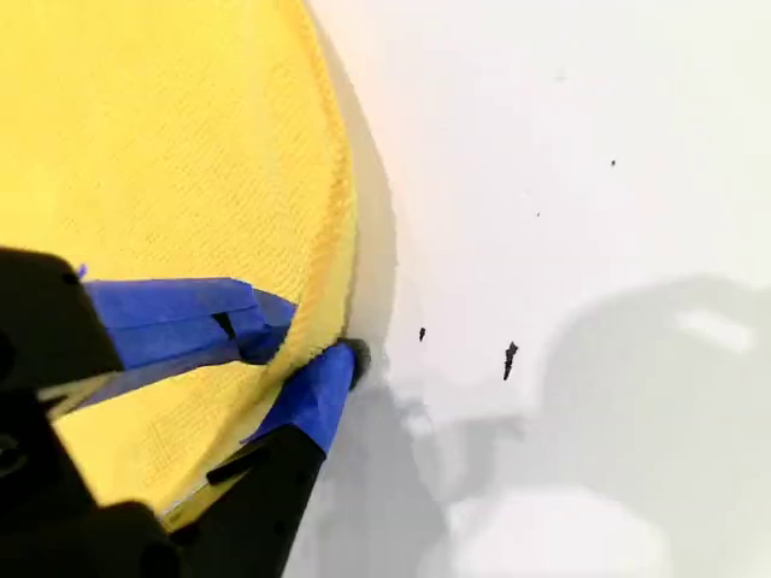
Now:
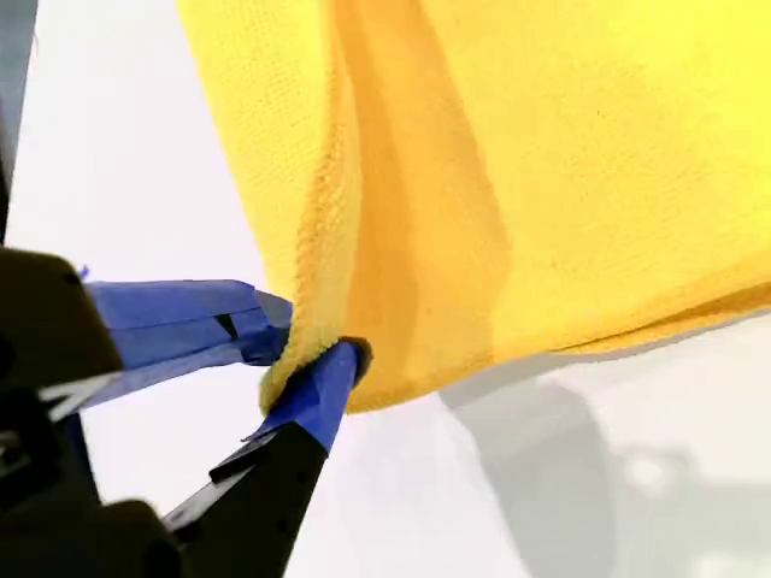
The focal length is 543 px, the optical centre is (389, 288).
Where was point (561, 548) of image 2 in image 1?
out of view
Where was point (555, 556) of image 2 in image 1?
out of view
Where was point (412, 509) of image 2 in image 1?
out of view
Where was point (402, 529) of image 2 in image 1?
out of view
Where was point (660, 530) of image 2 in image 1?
out of view
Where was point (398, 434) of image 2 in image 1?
out of view
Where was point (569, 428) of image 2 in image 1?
out of view
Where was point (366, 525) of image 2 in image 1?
out of view
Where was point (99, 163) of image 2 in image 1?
out of view
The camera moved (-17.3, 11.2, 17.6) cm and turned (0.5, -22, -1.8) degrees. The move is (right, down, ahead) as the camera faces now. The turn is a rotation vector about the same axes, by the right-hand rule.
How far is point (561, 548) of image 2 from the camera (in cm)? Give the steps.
Match in image 1: out of view, so can't triangulate
Depth ≈ 18.2 cm
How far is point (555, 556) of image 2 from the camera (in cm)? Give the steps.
Match in image 1: out of view, so can't triangulate
Depth ≈ 18.4 cm
